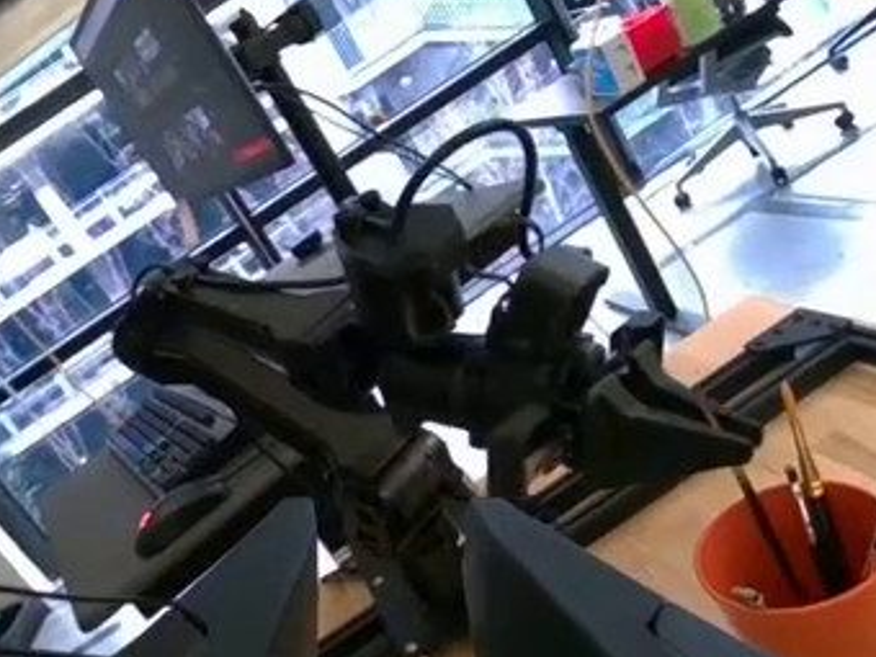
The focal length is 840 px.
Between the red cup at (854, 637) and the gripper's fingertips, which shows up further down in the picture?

the red cup at (854, 637)

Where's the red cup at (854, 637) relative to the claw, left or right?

right

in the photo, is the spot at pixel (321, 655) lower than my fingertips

yes

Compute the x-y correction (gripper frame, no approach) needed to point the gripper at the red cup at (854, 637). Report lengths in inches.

8.3 right, 6.5 down

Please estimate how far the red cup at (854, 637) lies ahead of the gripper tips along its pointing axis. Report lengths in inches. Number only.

7.5

